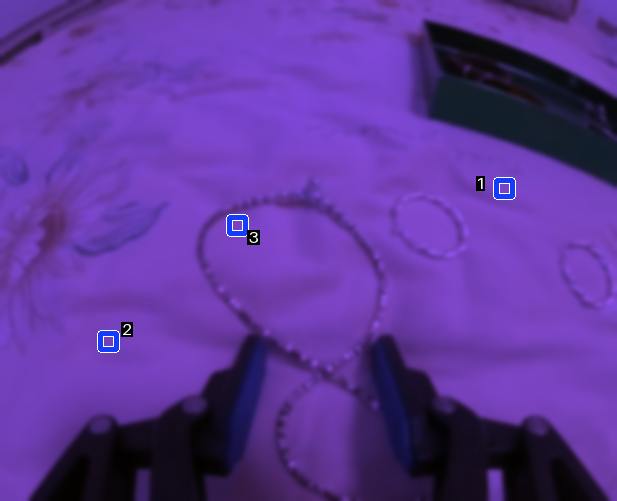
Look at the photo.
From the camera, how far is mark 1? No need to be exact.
15 centimeters.
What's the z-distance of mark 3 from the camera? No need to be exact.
14 centimeters.
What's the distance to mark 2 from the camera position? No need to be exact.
11 centimeters.
